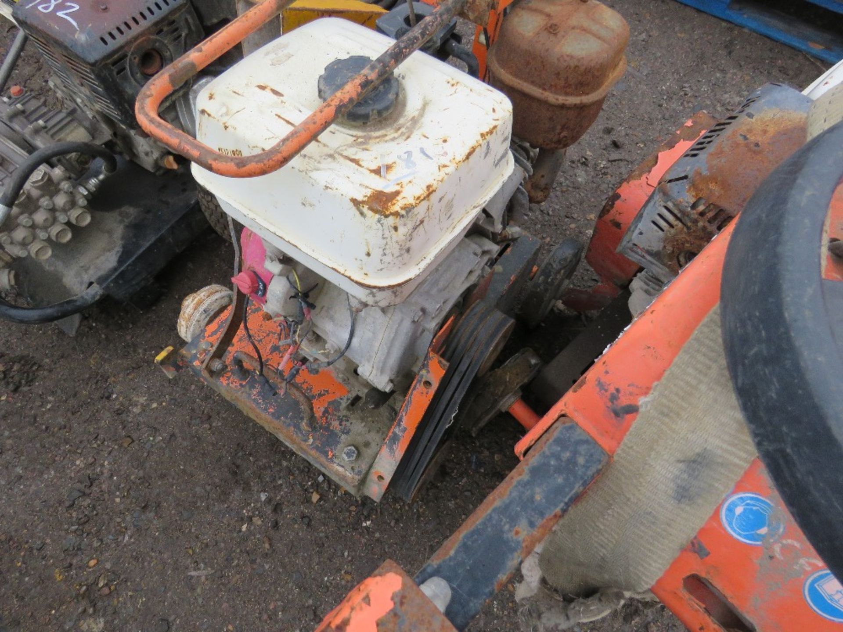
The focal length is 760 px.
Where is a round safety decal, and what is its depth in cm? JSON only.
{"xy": [748, 517], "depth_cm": 57.8}
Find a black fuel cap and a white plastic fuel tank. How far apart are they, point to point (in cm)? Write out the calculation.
Black fuel cap: pixel (368, 102), depth ≈ 70.6 cm
White plastic fuel tank: pixel (358, 167), depth ≈ 68.9 cm
Offset across the image ≈ 6.4 cm
Depth offset = 70.6 − 68.9 = 1.7 cm
Distance = √(offset across the image² + depth offset²) = √(6.4² + 1.7²) = 6.6 cm
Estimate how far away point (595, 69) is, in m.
0.94
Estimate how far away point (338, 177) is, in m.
0.68
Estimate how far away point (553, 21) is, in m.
0.94
